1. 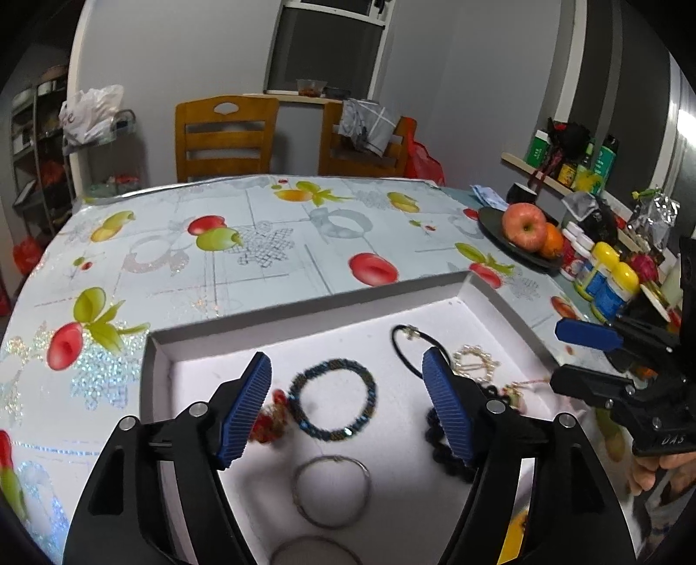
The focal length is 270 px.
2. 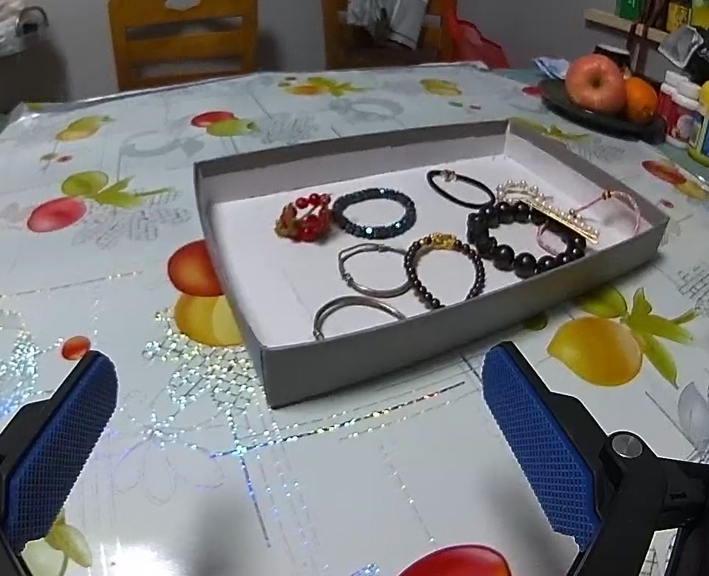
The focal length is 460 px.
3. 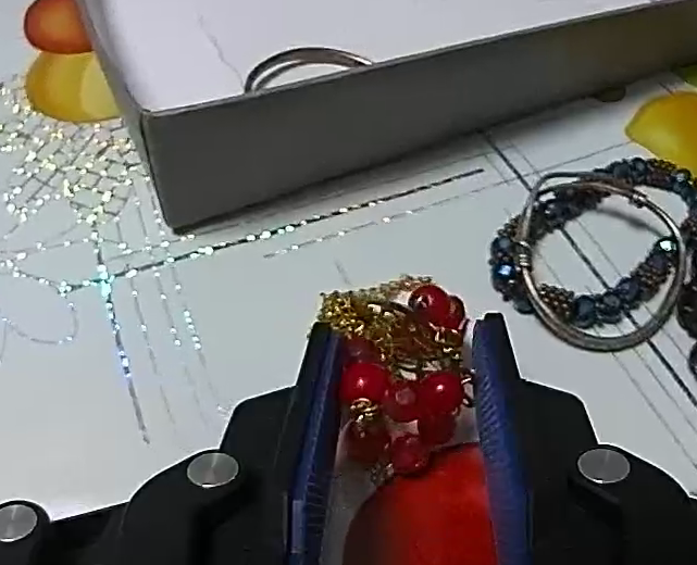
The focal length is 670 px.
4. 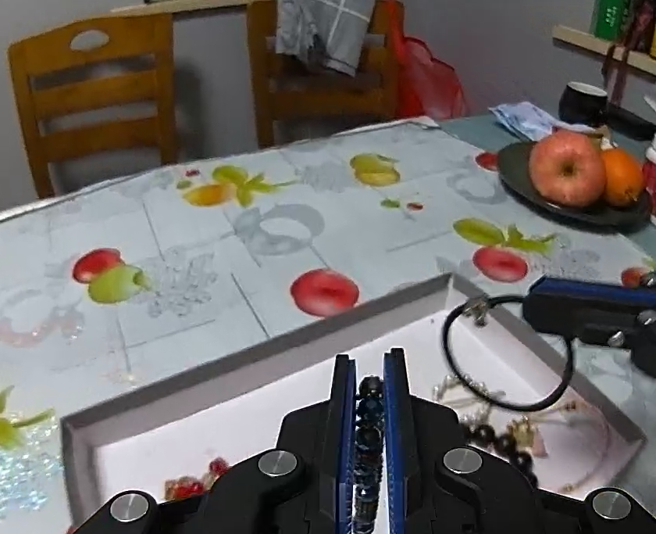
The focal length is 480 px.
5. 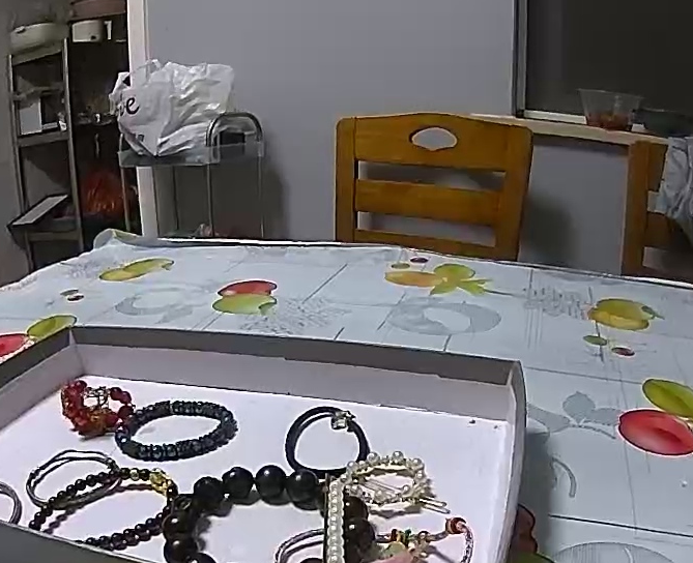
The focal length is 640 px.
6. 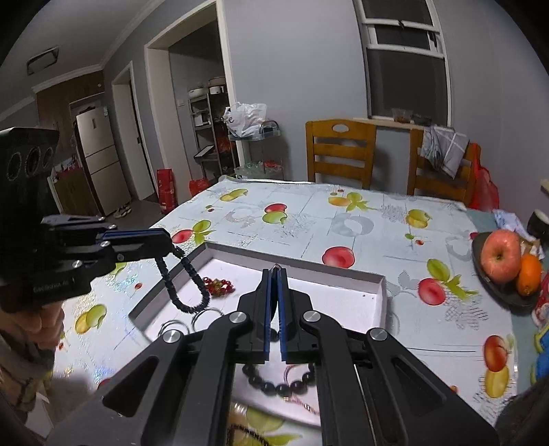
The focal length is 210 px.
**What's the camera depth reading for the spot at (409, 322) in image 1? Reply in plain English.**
Measured from the camera, the spot at (409, 322) in image 1 is 23.9 centimetres away.

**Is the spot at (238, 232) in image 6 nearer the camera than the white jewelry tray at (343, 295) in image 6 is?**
no

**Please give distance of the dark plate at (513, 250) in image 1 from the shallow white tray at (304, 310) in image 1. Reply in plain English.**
The vector from the dark plate at (513, 250) in image 1 to the shallow white tray at (304, 310) in image 1 has a length of 37.7 centimetres.

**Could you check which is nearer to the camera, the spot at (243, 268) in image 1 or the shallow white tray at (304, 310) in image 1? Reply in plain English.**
The spot at (243, 268) in image 1 and the shallow white tray at (304, 310) in image 1 differ in depth, and the closer of them is the shallow white tray at (304, 310) in image 1.

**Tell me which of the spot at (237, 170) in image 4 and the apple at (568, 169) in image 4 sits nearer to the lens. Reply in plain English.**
Between the apple at (568, 169) in image 4 and the spot at (237, 170) in image 4, the nearer to the camera turns out to be the apple at (568, 169) in image 4.

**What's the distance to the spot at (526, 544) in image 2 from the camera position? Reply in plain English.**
The spot at (526, 544) in image 2 has a depth from the camera of 14.8 centimetres.

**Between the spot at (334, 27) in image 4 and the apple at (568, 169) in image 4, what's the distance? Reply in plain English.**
The distance from the spot at (334, 27) in image 4 to the apple at (568, 169) in image 4 is 87.0 centimetres.

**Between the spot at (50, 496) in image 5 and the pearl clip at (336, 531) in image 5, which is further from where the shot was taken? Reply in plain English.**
Checking the pearl clip at (336, 531) in image 5 against the spot at (50, 496) in image 5, the farther from the camera turns out to be the spot at (50, 496) in image 5.

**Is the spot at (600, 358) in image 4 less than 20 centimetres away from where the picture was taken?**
no

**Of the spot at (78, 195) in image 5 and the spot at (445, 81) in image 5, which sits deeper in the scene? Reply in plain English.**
Comparing the spot at (445, 81) in image 5 and the spot at (78, 195) in image 5, the more distant object is the spot at (78, 195) in image 5.

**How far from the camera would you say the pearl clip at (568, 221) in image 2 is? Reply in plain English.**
The distance between the lens and the pearl clip at (568, 221) in image 2 is 30.0 centimetres.

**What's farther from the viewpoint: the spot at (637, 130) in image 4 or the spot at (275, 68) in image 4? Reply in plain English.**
Comparing how far the spot at (637, 130) in image 4 and the spot at (275, 68) in image 4 are from the camera, the farther is the spot at (275, 68) in image 4.

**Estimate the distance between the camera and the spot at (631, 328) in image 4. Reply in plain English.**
The spot at (631, 328) in image 4 appears at a camera distance of 13.9 centimetres.

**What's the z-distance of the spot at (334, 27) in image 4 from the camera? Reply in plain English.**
The spot at (334, 27) in image 4 appears at a camera distance of 112.5 centimetres.

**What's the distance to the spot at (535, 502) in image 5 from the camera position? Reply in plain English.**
From the lens, the spot at (535, 502) in image 5 is about 27.5 centimetres away.

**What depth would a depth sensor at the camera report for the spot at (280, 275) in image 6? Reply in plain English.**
The distance from the camera to the spot at (280, 275) in image 6 is 11.4 centimetres.

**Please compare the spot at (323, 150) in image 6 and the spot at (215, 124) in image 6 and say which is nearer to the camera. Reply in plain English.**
Checking the spot at (323, 150) in image 6 against the spot at (215, 124) in image 6, the one with less depth is the spot at (323, 150) in image 6.

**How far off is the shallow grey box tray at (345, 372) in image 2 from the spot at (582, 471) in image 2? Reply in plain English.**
The vector from the spot at (582, 471) in image 2 to the shallow grey box tray at (345, 372) in image 2 has a length of 13.2 centimetres.

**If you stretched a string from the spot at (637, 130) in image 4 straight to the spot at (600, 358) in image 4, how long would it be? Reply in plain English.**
Taking depth into account, the spot at (637, 130) in image 4 and the spot at (600, 358) in image 4 are 62.1 centimetres apart.

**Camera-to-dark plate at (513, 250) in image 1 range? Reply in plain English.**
The dark plate at (513, 250) in image 1 sits 39.0 centimetres from the camera.

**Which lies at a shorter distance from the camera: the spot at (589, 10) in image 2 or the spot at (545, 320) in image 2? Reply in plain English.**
Of the two, the spot at (589, 10) in image 2 and the spot at (545, 320) in image 2, the one nearest the camera is the spot at (545, 320) in image 2.

